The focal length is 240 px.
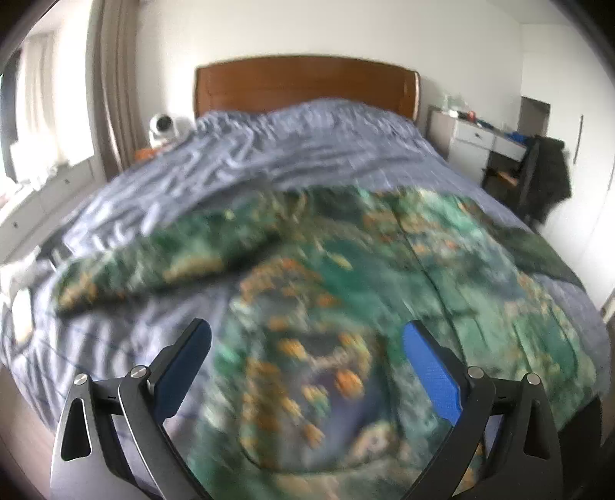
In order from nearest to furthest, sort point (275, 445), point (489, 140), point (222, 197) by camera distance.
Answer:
1. point (275, 445)
2. point (222, 197)
3. point (489, 140)

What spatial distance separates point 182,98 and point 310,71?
1.188 m

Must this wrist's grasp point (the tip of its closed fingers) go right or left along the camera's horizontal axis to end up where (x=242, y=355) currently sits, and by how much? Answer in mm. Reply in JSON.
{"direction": "left", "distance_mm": 70}

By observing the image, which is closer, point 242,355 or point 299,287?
point 242,355

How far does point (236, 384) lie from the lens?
21.5 centimetres

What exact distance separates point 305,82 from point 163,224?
1.636 metres

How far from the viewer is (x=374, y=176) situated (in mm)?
734

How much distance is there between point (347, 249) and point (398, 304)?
131 millimetres

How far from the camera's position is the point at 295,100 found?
1.552 m

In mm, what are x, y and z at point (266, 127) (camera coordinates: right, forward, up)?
(-255, 1345, 817)

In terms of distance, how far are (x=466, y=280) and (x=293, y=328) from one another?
0.286 m

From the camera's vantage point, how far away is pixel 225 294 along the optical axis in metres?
0.331

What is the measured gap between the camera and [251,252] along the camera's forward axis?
0.380m

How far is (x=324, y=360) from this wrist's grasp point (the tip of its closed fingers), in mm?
137

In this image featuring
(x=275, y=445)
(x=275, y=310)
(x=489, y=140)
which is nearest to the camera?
(x=275, y=445)

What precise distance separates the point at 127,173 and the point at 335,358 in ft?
3.536

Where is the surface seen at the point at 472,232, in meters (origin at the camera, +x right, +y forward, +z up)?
(0.375, 0.441, 0.053)

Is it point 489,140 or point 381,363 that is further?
point 489,140

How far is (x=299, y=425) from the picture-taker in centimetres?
18.7

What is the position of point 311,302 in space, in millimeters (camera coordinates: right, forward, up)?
(7, 310, -60)

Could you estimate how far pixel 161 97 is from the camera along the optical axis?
1.576 meters

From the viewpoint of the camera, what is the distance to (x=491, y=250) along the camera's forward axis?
1.253 feet

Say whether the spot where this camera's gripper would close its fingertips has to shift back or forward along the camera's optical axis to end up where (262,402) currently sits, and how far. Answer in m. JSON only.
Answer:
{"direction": "forward", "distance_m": 0.070}

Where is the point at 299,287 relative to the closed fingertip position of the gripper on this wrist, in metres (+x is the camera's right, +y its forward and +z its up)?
(-0.009, 0.197, -0.009)

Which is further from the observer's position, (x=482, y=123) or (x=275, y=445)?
(x=482, y=123)

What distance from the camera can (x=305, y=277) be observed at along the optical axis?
342 mm

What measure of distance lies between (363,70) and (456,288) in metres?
1.850
